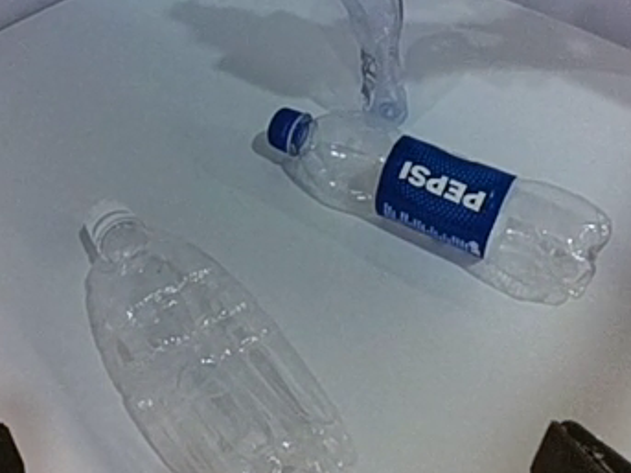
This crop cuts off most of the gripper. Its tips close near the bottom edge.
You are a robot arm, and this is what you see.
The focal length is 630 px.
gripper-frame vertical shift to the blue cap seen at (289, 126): down: 8.2 cm
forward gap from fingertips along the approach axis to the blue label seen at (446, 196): 24.9 cm
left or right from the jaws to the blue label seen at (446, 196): right
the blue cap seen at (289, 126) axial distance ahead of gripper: 33.6 cm
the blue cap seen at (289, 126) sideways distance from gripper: right: 0.8 cm
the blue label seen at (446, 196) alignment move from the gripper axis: right: 9.8 cm and down: 8.9 cm
